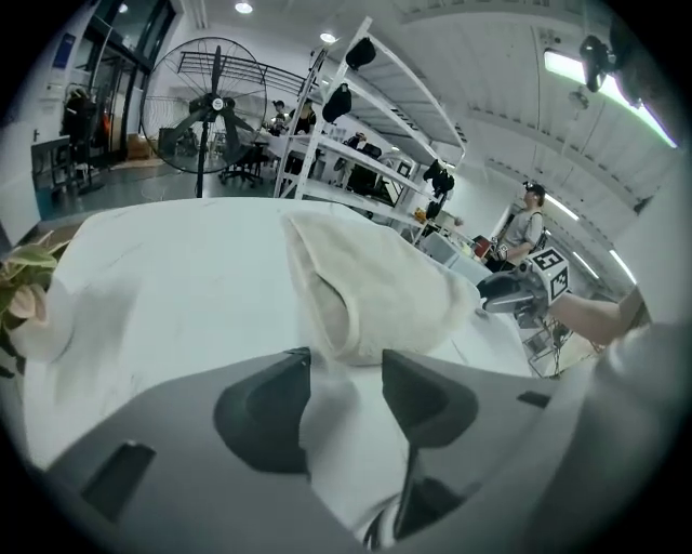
The camera depth at pixel <367, 423> is 8.8cm.
The camera depth at pixel <358, 417> is 9.0cm.
The camera depth at pixel <414, 410> is 6.1cm.
The camera depth at pixel <308, 208> is 41.2cm.
The camera depth at pixel <209, 227> is 19.2cm.
